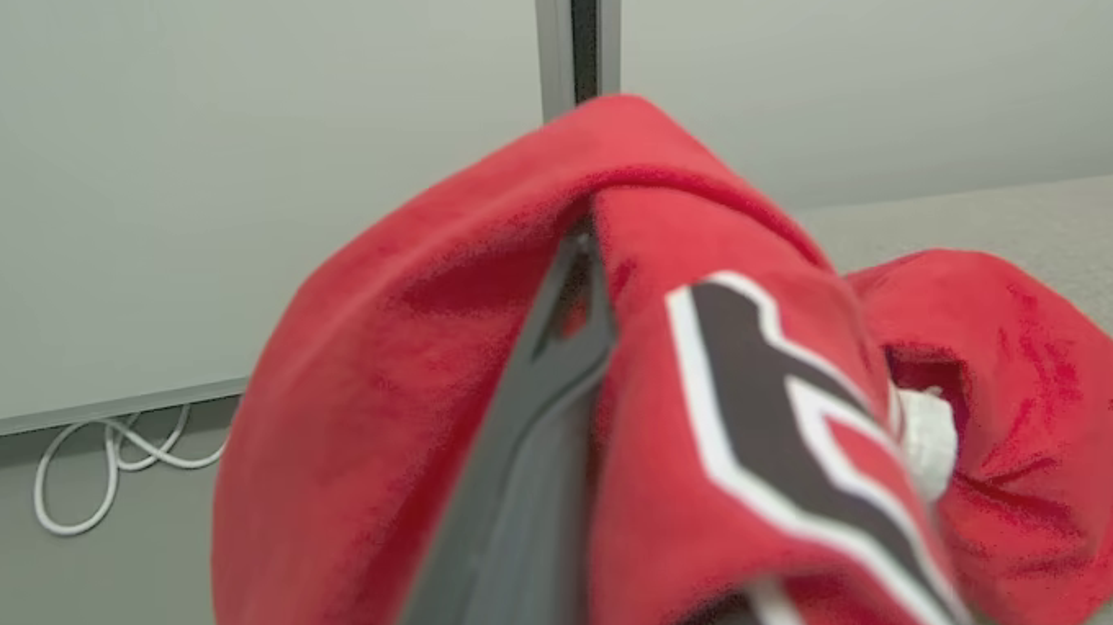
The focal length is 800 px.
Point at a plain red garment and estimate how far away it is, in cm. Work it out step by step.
Position in the image: (1030, 465)
Endpoints: (965, 252), (1097, 610)
Size in pixels = sqrt((1097 - 965)^2 + (610 - 252)^2) = 382 px
Physical size: about 12.8 cm
Depth = focal length * physical size / size in pixels = 800 * 12.8 / 382 = 26.8 cm
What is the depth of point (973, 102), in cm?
85.5
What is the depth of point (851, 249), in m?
0.486
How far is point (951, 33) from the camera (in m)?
0.804
